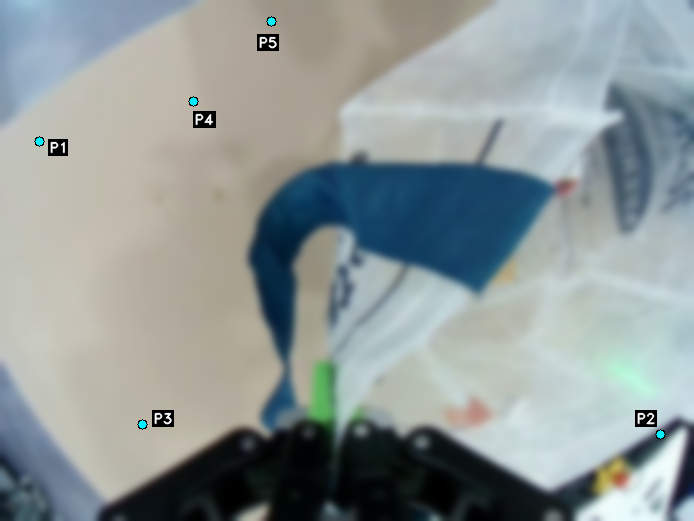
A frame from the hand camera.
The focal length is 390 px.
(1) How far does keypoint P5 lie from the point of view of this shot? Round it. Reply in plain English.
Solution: It's about 31cm away.
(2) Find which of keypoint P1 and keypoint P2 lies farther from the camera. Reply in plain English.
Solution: Probably keypoint P2.
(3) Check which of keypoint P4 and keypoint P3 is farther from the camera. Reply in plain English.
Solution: I think keypoint P3.
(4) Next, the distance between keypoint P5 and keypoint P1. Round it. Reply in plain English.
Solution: Around 27cm.
